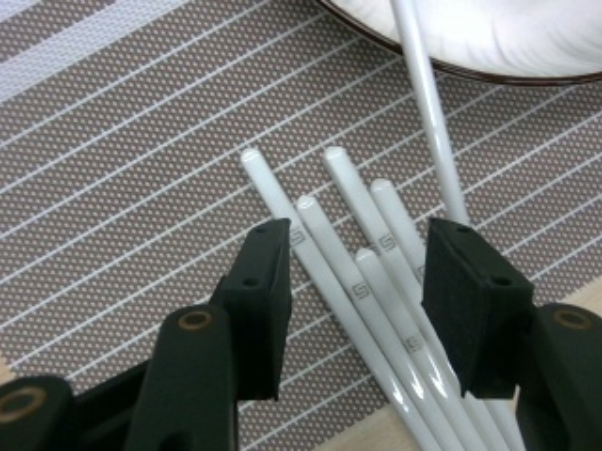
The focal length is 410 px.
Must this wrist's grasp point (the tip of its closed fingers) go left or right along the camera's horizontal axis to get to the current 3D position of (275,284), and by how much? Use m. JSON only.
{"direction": "left", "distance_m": 0.022}

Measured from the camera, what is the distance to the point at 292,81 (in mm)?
137

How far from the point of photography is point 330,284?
0.13m

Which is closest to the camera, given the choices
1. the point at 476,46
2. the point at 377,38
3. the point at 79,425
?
the point at 79,425

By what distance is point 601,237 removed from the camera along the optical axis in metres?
0.14

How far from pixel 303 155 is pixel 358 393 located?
3.28 inches

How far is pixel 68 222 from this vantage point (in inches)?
5.45

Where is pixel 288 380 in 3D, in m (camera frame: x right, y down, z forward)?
(-0.004, 0.053, 0.138)

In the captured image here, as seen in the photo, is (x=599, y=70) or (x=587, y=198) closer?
(x=599, y=70)

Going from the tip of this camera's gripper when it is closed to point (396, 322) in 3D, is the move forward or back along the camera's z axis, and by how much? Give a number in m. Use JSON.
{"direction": "forward", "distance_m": 0.019}

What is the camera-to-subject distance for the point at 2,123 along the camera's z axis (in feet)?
0.45

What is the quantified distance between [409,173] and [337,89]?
1.47 inches

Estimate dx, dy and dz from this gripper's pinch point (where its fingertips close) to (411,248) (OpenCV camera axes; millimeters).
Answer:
(19, 0, 18)

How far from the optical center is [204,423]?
0.05 m

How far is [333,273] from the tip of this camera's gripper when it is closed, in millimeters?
24

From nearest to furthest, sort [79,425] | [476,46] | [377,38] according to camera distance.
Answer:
[79,425] < [377,38] < [476,46]

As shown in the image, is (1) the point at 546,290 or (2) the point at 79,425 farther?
(1) the point at 546,290

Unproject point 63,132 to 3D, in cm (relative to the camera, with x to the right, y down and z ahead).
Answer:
(-7.7, -3.0, 13.8)

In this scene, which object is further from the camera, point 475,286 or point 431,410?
point 431,410

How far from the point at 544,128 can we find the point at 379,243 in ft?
0.24

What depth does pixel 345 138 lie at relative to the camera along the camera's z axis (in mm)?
137

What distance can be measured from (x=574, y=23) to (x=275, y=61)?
9.7cm

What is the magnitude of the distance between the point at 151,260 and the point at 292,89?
0.07m

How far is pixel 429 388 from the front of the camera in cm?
13.3

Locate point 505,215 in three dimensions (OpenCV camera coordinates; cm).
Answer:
(7.1, -0.4, 13.7)

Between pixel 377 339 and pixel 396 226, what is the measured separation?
3.8cm

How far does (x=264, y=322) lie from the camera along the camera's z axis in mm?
71
